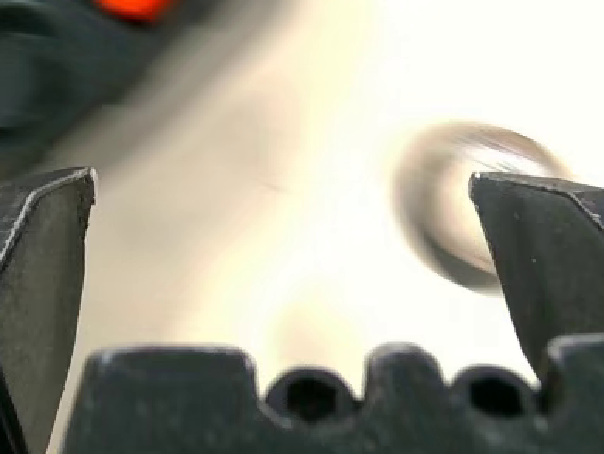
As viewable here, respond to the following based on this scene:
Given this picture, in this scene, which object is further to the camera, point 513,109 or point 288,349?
point 513,109

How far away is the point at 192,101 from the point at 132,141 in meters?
0.024

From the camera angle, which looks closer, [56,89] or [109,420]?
[109,420]

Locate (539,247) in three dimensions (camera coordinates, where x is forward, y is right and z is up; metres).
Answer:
(0.088, 0.032, -0.002)

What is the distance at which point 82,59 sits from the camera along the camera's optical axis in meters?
0.187

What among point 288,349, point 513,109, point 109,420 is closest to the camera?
point 109,420

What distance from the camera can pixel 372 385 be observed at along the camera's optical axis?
56 mm

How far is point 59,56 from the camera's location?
18.9 cm

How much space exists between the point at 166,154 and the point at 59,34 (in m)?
0.054

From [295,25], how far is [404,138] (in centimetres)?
5.6

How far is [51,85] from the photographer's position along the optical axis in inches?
7.27

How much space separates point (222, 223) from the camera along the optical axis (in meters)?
0.186

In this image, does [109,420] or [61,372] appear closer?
[109,420]

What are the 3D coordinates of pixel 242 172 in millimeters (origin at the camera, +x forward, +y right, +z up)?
(193, -18, 17)

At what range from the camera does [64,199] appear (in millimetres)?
85

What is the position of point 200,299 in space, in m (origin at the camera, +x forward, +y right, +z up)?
(0.177, -0.029, -0.020)

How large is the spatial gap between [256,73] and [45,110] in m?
0.070

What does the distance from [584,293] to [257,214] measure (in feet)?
0.395

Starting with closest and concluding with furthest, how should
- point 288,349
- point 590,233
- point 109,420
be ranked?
point 109,420 → point 590,233 → point 288,349

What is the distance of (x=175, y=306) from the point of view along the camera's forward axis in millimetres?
175

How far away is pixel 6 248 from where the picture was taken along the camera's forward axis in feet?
0.211

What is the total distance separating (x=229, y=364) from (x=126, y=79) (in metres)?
0.154

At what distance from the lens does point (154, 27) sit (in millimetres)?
194
